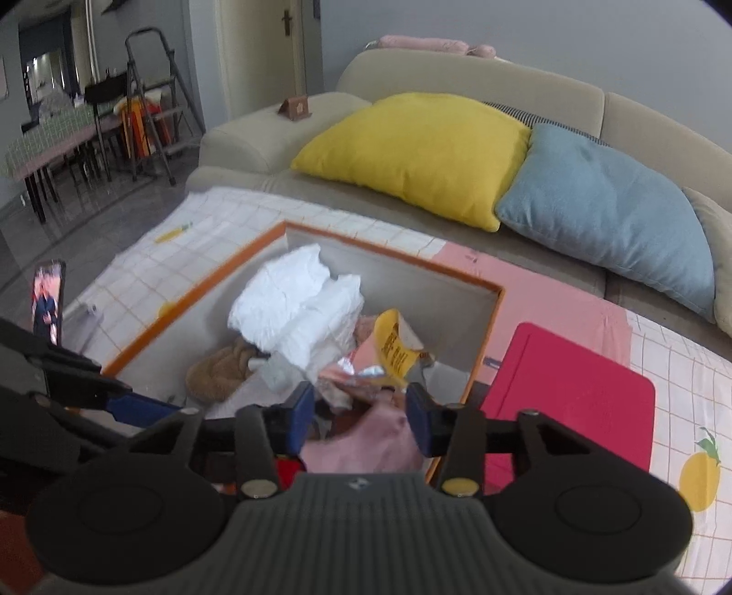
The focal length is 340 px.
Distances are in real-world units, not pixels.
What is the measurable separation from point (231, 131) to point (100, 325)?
2.177 ft

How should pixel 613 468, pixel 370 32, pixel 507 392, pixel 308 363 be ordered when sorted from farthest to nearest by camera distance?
pixel 370 32
pixel 308 363
pixel 507 392
pixel 613 468

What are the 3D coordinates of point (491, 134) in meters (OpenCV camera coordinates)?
(0.254, -0.337, 0.570)

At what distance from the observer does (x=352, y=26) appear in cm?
117.0

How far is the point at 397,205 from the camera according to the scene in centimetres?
58.6

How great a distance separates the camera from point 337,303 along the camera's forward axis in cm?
29.8

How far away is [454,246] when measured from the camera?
0.498m

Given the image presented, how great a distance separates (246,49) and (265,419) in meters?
2.828

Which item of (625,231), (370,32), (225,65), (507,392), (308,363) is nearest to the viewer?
(507,392)

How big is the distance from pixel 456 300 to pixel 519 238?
0.307m

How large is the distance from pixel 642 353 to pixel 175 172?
2.589 m

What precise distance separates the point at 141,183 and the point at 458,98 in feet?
7.459

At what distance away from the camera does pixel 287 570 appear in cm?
3.7

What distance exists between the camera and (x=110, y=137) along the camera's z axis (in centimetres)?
203.7

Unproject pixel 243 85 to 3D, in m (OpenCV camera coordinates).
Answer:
(-0.888, -1.682, 2.081)

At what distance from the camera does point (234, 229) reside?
54.3 centimetres

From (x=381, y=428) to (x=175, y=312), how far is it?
0.177 metres

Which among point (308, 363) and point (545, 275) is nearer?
point (308, 363)

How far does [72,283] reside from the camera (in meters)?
1.217

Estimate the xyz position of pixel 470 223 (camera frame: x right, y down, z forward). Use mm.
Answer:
(172, -134, 508)

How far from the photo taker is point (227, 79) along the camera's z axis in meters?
1.929

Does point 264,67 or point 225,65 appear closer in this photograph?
point 225,65

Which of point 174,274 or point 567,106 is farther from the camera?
point 567,106
